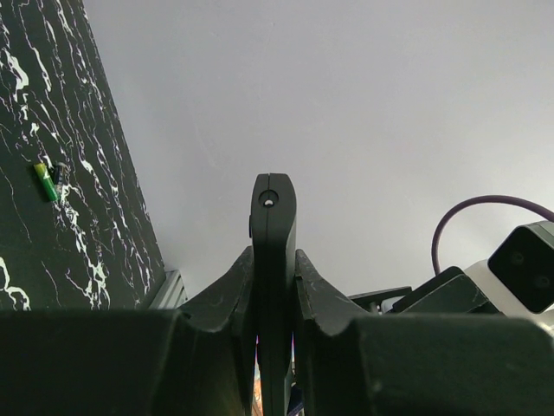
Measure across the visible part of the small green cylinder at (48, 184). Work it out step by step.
True span ≈ 4.3 cm
Opposite edges: (39, 164), (56, 200)
Span in pixels = sqrt((56 - 39)^2 + (200 - 164)^2) = 40 px
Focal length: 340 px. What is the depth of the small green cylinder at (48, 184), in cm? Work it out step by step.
Distance from the camera = focal length * true span / span in pixels = 340 * 4.3 / 40 = 36.5 cm
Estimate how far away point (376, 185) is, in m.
0.78
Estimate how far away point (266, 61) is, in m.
0.70
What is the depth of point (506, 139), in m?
0.77
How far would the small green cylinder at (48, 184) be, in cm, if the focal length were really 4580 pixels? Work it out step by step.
Distance from the camera = focal length * true span / span in pixels = 4580 * 4.3 / 40 = 492.4 cm
